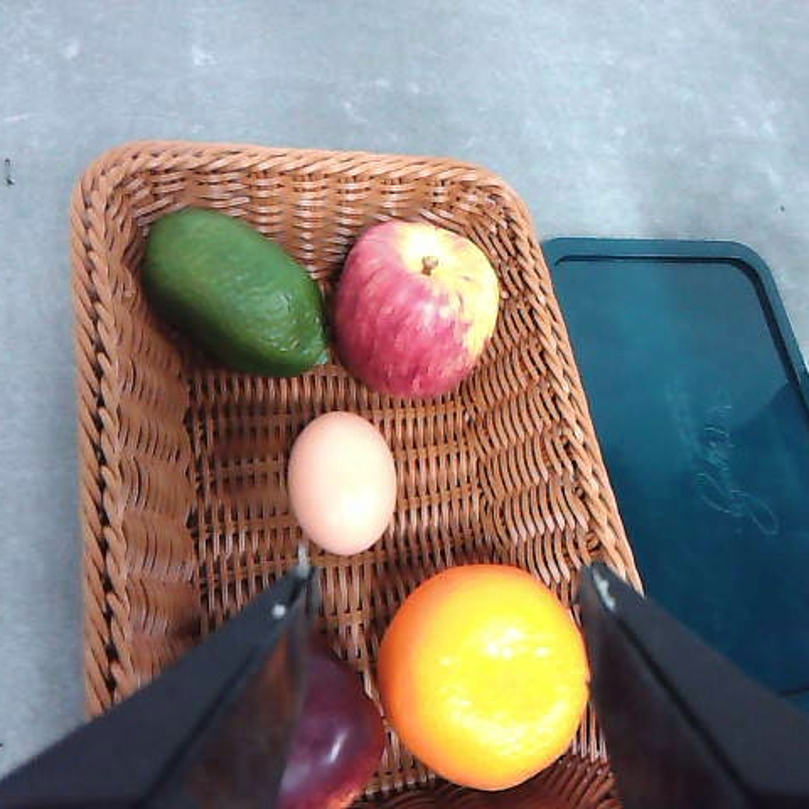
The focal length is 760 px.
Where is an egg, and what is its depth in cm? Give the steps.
Pixel: (342, 479)
Opposite edges: (342, 412), (342, 553)
Size in the image = 553 − 412 = 141 px
Real size ≈ 5.7 cm
Distance from the camera = focal length × real size / size in the image = 760 × 5.7 / 141 = 30.7 cm
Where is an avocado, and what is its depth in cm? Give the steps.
Pixel: (219, 278)
Opposite edges: (150, 229), (325, 361)
Size in the image = √((325 − 150)² + (361 − 229)²) = 219 px
Real size ≈ 8.6 cm
Distance from the camera = focal length × real size / size in the image = 760 × 8.6 / 219 = 29.8 cm
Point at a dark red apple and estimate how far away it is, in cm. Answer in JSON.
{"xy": [339, 737], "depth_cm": 24.3}
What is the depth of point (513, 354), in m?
0.35
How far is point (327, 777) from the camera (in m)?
0.24
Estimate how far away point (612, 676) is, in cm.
10.6
